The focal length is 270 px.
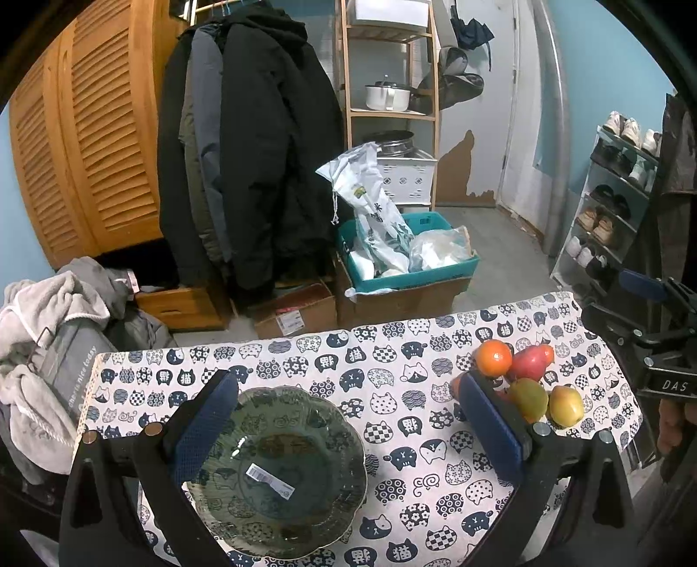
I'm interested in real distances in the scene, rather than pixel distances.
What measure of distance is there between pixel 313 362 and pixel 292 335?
0.425 meters

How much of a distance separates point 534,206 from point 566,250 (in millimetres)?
624

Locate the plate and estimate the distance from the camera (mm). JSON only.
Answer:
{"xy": [279, 471], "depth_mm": 303}

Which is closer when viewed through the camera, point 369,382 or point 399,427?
point 399,427

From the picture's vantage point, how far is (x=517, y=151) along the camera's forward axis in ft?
4.660

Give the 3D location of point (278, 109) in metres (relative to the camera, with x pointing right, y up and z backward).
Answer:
(-0.153, 0.413, -0.479)

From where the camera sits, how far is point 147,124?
42.5cm

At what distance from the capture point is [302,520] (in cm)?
25.0

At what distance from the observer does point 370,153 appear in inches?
25.46

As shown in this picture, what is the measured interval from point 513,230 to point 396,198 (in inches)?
47.88

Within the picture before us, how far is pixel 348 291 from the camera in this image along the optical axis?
2.115 feet

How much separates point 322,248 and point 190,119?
491mm

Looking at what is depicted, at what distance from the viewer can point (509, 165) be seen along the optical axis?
1.526 m

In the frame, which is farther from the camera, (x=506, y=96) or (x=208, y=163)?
(x=506, y=96)

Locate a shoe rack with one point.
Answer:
(610,205)

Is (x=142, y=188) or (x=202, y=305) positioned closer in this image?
(x=142, y=188)

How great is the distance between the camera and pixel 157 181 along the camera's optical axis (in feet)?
1.748

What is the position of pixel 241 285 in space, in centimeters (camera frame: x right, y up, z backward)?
(-27.1, 2.2, -65.0)

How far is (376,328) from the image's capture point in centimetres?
46.7
